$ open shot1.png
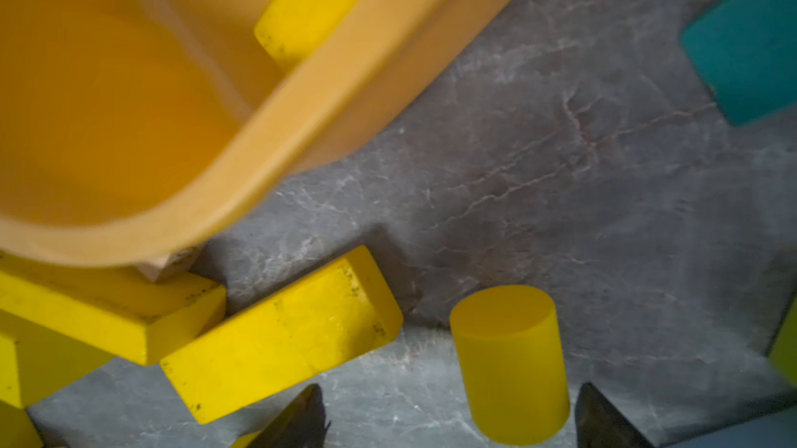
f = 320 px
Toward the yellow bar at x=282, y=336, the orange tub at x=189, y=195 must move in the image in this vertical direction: down.
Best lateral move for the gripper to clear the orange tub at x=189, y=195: right.
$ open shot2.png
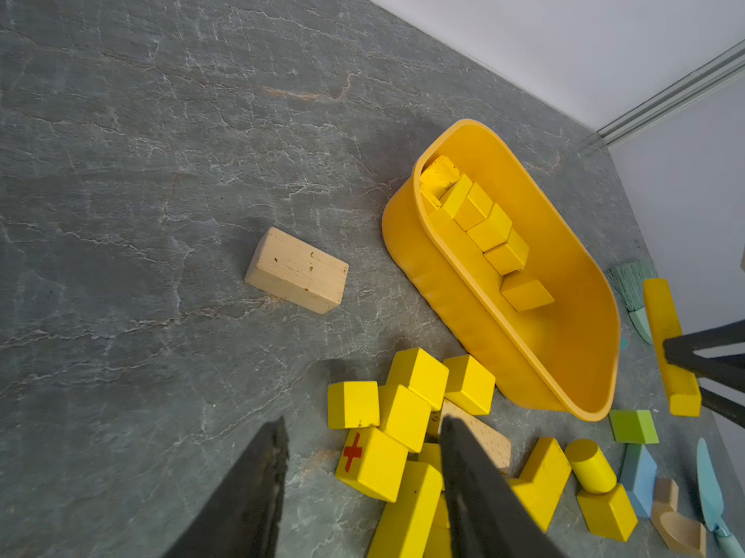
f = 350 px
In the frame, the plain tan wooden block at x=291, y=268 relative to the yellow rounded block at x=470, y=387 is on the left.
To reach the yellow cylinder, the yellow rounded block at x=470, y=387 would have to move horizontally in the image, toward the right.
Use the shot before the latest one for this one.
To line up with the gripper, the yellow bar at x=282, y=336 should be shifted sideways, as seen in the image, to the right.
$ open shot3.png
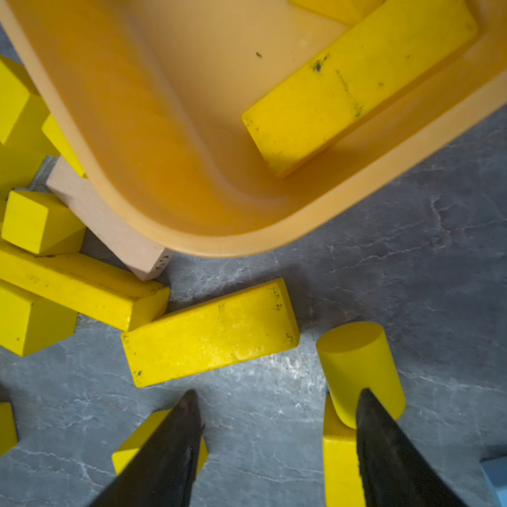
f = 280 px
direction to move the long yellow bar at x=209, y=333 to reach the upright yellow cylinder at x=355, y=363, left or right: right
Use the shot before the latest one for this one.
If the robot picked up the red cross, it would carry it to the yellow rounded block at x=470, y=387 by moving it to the right in the frame.
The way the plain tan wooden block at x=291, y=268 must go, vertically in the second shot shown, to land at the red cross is down.
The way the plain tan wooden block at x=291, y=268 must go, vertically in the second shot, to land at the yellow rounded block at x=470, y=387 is down.
